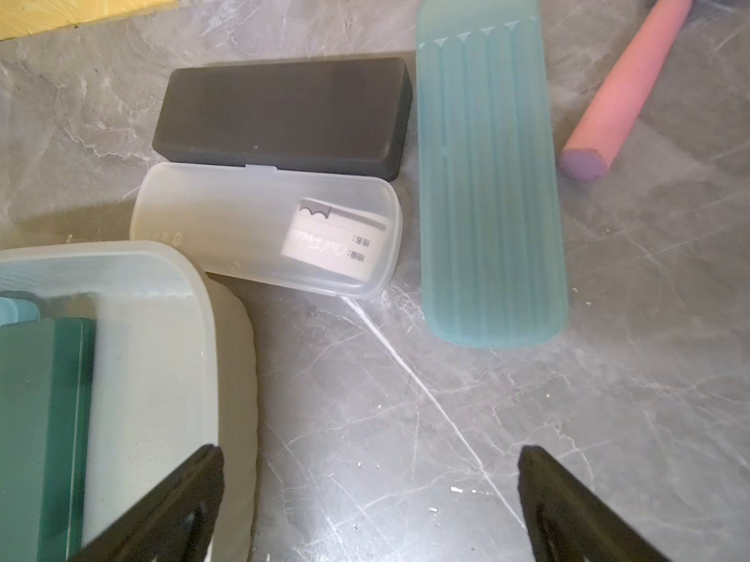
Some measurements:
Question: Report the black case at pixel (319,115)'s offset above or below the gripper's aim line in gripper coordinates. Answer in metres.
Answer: up: 0.09 metres

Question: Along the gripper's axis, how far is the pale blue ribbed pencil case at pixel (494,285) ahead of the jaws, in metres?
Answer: approximately 0.11 metres

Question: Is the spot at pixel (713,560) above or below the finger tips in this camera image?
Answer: below

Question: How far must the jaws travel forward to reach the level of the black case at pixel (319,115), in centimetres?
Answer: approximately 19 centimetres

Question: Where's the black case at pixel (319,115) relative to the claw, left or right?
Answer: left

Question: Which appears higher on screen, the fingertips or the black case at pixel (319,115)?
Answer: the black case at pixel (319,115)

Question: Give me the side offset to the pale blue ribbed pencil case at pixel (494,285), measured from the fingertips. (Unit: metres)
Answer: right: 0.08 metres

